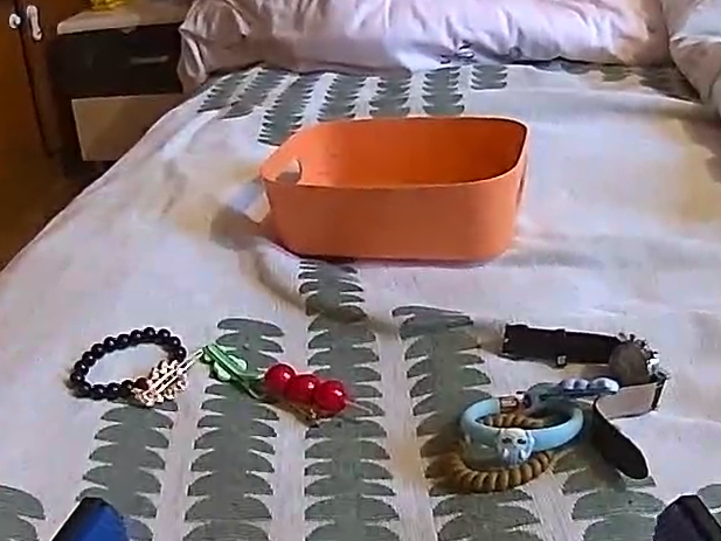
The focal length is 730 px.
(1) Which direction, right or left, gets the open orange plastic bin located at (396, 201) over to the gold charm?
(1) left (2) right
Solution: (1) left
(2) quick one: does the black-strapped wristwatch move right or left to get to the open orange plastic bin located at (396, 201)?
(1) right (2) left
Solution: (2) left
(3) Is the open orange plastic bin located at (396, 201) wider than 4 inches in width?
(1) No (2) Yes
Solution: (2) Yes
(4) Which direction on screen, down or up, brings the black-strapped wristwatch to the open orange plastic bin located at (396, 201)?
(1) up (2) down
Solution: (1) up
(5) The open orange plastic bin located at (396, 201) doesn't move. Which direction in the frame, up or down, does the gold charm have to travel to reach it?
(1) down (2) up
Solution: (2) up
